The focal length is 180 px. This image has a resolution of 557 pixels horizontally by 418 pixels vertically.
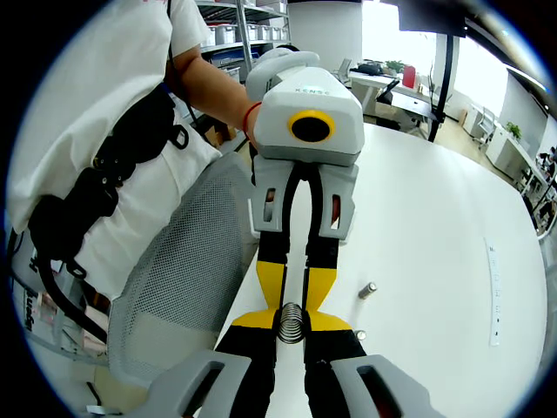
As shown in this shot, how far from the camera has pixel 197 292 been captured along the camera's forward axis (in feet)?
0.883

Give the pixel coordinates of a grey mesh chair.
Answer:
[174, 279]

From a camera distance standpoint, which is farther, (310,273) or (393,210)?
(393,210)

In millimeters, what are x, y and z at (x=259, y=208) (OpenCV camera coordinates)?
(-20, -11, 137)

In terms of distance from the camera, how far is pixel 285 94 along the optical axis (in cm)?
8.1

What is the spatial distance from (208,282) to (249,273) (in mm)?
75

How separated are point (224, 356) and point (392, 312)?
0.977ft

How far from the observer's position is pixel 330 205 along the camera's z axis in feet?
0.444

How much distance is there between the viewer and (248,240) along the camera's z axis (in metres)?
0.357

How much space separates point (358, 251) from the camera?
322mm

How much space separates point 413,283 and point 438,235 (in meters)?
0.144

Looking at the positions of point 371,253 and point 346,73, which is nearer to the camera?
point 371,253

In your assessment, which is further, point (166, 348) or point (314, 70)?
point (166, 348)

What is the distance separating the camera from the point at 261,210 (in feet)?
0.449

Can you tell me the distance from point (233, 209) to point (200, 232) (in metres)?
0.076

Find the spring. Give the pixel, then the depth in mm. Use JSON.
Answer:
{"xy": [292, 320], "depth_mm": 100}

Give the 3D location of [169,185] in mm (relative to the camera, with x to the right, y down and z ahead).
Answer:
(-141, -46, 188)

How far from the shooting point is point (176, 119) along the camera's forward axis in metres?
0.195

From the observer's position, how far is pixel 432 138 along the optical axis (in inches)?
24.66
